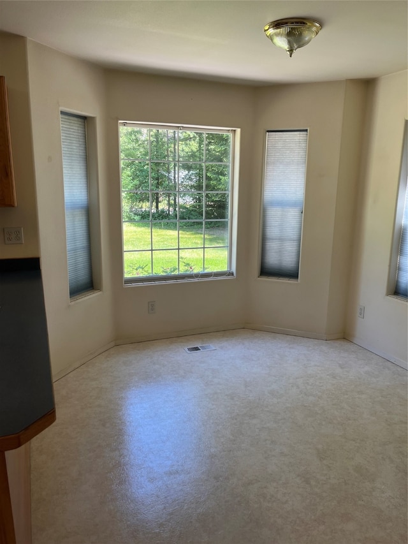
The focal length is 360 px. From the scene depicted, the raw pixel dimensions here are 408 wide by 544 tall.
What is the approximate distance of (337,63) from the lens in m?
2.73

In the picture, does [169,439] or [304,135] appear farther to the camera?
[304,135]

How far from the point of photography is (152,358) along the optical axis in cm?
327

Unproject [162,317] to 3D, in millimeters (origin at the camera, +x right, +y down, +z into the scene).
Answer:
(-422, 464, 3676)

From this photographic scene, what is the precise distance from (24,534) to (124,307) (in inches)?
90.9

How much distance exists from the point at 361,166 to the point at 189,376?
249 cm

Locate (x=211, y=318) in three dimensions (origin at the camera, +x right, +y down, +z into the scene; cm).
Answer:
(9, 50, 388)

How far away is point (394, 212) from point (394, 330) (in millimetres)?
1026

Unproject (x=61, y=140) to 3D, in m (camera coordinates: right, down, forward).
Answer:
(-1.08, -0.99, 2.75)

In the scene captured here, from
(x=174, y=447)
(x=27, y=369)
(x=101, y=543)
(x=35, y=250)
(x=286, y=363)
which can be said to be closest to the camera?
(x=27, y=369)

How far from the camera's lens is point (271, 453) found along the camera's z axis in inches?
81.8

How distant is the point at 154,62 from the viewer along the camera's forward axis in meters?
2.76

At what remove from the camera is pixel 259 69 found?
9.57 ft

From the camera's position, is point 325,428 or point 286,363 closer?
point 325,428

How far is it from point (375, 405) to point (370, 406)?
48mm

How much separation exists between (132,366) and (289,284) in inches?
69.3

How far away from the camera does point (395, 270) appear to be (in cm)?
323

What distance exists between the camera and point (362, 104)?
334 centimetres

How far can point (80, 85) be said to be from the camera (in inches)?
111

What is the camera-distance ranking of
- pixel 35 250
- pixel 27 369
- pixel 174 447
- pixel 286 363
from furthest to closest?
pixel 286 363
pixel 35 250
pixel 174 447
pixel 27 369

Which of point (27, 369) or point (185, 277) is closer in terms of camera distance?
point (27, 369)

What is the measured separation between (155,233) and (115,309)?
83cm

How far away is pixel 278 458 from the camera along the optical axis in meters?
2.04
